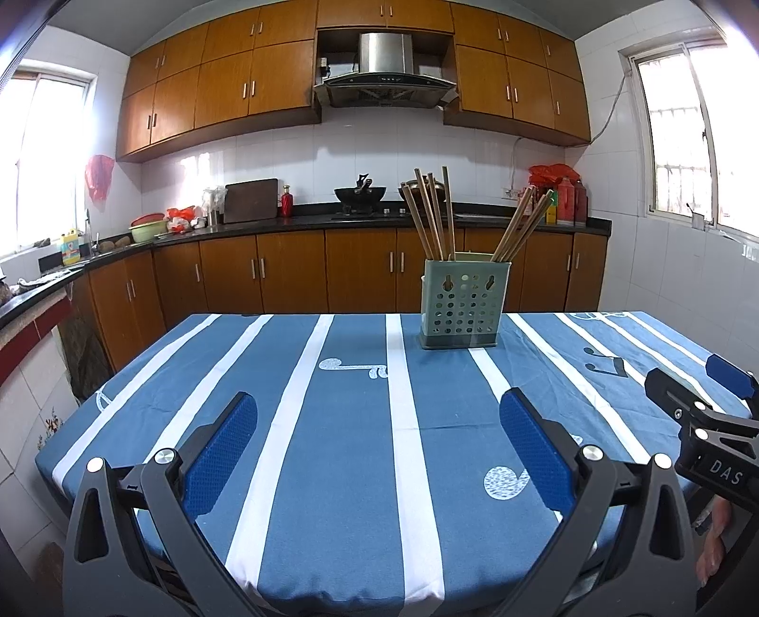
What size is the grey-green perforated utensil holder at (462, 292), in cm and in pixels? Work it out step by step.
Physical size ≈ 15.3 cm
Edges: (463, 347), (467, 252)
Apparent size = √((467 - 463)² + (347 - 252)²) = 95 px
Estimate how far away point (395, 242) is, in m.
1.502
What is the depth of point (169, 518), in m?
0.039
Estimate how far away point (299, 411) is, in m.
0.309
